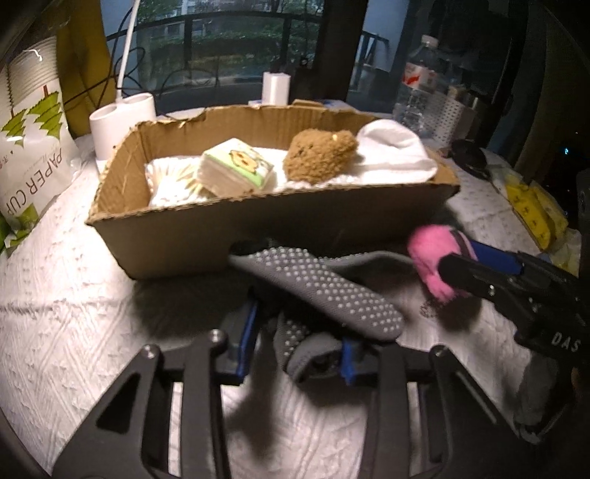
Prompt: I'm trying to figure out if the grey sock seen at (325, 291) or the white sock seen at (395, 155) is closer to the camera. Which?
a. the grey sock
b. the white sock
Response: a. the grey sock

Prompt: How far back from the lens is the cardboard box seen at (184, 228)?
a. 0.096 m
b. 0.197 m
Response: a. 0.096 m

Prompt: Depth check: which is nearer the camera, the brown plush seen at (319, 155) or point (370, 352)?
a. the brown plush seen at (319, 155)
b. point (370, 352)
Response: b. point (370, 352)

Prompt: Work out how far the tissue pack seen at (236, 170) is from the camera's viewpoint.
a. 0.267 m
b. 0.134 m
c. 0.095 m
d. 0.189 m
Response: b. 0.134 m

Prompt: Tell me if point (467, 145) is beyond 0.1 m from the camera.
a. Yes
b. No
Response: a. Yes

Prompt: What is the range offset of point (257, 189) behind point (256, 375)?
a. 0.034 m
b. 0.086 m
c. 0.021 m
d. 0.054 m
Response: a. 0.034 m

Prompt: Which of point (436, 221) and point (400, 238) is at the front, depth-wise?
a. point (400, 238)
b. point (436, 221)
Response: a. point (400, 238)

